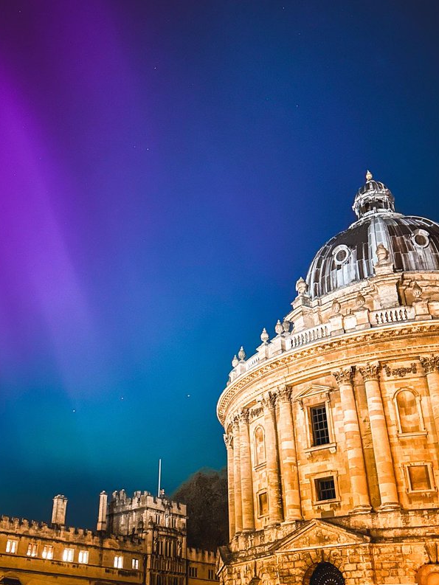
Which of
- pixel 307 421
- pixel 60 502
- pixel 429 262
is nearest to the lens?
pixel 307 421

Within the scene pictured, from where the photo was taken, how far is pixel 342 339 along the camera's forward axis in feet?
109

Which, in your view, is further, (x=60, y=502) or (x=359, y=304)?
(x=60, y=502)

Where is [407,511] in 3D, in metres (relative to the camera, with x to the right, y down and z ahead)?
(9.23, 10.80, 28.52)

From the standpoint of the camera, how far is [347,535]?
28.3 meters

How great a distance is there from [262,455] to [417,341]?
11.8 m

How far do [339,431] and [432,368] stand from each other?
5975mm

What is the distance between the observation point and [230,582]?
34931 millimetres

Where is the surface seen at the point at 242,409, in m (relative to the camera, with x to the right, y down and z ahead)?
(1.53, 7.92, 38.83)

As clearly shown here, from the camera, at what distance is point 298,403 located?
34.6m

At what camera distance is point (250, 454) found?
3753cm

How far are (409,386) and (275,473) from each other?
900 cm

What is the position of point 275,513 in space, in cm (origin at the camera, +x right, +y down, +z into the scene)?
(318, 1258, 3245)

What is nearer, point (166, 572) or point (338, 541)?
point (338, 541)

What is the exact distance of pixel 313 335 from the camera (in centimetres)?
3522

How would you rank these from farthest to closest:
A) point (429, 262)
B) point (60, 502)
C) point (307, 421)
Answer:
point (60, 502) → point (429, 262) → point (307, 421)

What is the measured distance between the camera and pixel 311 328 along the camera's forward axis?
35371 mm

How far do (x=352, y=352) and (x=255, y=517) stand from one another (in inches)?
473

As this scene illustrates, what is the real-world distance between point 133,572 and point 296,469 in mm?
25979

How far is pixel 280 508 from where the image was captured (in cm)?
3255

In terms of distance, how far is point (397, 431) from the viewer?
3097 cm

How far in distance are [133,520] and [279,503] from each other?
1166 inches
